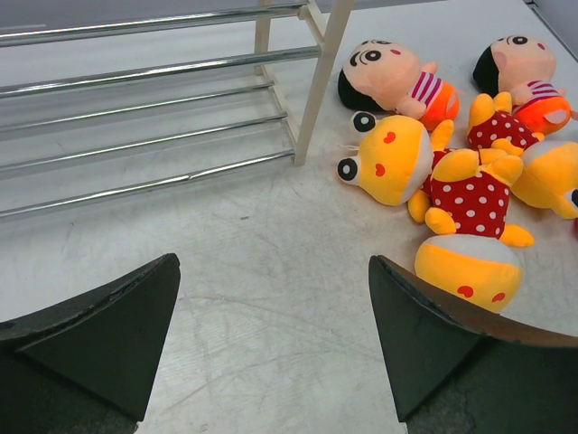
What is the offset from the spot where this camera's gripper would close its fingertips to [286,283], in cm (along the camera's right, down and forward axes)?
(0.5, 5.6, 27.0)

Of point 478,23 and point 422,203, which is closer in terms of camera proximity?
point 422,203

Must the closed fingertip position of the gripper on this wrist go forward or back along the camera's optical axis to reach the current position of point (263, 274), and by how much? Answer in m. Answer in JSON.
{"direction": "forward", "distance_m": 0.271}

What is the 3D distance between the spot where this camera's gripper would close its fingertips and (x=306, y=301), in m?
0.276

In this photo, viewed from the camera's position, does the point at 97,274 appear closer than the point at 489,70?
Yes

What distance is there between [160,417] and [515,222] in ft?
1.679

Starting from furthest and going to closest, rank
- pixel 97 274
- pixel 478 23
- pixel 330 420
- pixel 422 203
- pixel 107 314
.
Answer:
1. pixel 478 23
2. pixel 422 203
3. pixel 97 274
4. pixel 330 420
5. pixel 107 314

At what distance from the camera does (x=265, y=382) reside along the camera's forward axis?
14.64 inches

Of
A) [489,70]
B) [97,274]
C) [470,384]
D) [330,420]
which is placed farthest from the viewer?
[489,70]

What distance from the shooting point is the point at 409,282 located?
0.355ft

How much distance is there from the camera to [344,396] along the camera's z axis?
0.377 metres

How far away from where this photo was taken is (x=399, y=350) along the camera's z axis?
0.361ft

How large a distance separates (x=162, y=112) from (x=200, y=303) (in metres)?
0.273

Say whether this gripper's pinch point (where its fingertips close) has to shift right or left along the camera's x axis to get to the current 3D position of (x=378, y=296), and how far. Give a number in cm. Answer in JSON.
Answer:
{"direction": "right", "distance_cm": 4.0}

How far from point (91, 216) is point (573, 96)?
0.809 m

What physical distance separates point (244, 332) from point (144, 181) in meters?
0.226

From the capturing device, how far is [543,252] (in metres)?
0.486

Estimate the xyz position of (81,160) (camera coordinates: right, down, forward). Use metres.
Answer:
(-0.262, -0.077, 0.449)

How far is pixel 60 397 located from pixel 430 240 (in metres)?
0.392

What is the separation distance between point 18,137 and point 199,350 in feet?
1.168

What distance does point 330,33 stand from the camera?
0.982 ft

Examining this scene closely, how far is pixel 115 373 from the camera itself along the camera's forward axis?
3.73 inches

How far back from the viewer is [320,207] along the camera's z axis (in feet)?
1.535

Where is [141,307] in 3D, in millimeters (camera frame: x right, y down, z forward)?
(-46, 27, 111)

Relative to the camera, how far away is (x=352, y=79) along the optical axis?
484 mm

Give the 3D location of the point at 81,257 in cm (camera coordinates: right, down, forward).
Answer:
(-23.3, 4.1, 40.0)

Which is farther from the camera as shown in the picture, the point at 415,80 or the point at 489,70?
the point at 489,70
